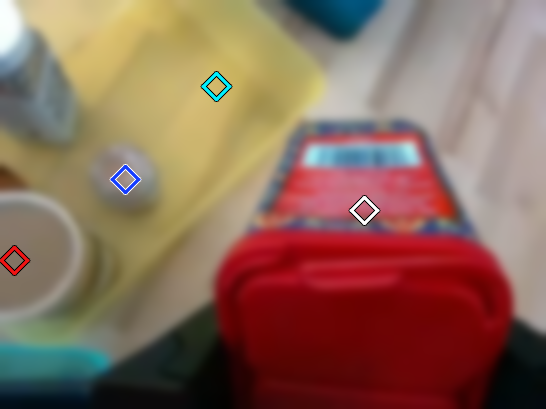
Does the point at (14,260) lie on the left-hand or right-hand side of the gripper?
The point at (14,260)? left.
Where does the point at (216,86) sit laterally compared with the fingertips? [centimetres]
8.1 centimeters left or so.
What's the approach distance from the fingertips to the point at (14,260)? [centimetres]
About 6.5 centimeters.
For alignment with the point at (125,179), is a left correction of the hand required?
yes
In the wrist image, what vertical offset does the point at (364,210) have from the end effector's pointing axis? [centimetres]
3.4 centimeters up in the tool frame.
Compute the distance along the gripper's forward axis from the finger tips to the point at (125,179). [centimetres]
Still 14.5 centimeters.
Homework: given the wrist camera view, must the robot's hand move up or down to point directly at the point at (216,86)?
Go up to aim at the point at (216,86).
